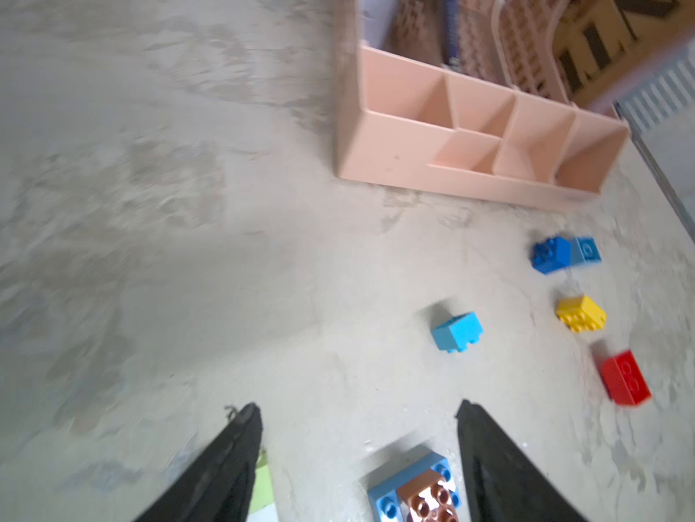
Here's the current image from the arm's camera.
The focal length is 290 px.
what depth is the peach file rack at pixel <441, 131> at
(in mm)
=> Approx. 234mm.
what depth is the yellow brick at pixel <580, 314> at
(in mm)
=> Approx. 307mm.
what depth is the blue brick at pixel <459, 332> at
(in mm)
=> Approx. 248mm.
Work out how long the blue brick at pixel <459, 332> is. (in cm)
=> Approx. 4.1cm.
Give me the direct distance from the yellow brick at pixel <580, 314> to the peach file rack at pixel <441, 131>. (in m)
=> Approx. 0.236m.
